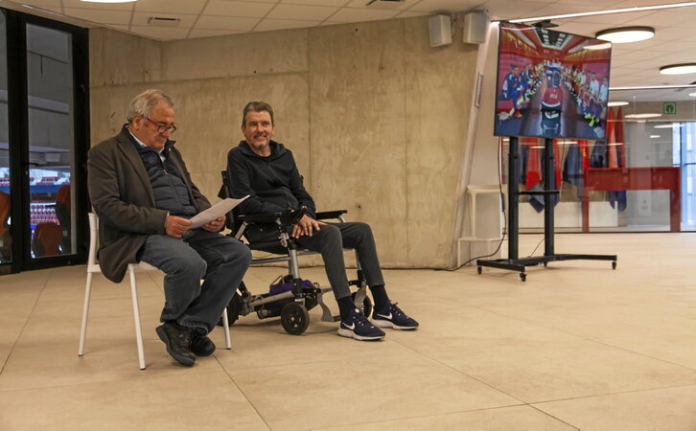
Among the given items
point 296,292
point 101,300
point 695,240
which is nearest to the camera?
point 296,292

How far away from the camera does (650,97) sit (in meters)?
12.5

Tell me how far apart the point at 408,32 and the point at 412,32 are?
36 millimetres

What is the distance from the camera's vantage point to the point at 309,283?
12.5 ft

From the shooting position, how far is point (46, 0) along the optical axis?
627cm

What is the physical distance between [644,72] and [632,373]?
365 inches

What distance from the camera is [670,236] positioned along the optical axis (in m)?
11.3

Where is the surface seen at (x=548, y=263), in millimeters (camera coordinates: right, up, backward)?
(1917, -462, -7109)

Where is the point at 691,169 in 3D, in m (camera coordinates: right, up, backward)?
(5.67, 0.77, -12.30)

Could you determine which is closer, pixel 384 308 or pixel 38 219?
pixel 384 308

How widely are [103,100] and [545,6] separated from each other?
15.1ft

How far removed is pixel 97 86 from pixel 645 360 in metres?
6.60

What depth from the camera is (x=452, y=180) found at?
6.90 m

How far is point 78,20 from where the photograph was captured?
24.3ft

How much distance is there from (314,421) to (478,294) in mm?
2996

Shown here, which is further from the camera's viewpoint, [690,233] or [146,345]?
[690,233]

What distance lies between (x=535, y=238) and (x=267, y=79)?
5715mm

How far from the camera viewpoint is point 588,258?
6.73m

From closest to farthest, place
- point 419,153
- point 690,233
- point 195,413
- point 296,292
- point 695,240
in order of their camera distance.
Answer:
point 195,413 → point 296,292 → point 419,153 → point 695,240 → point 690,233

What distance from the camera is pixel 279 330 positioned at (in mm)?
3797

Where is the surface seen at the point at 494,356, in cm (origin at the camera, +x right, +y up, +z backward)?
(60, -58, -305)

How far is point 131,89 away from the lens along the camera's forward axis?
25.6 feet

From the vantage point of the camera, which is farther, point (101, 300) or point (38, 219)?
point (38, 219)
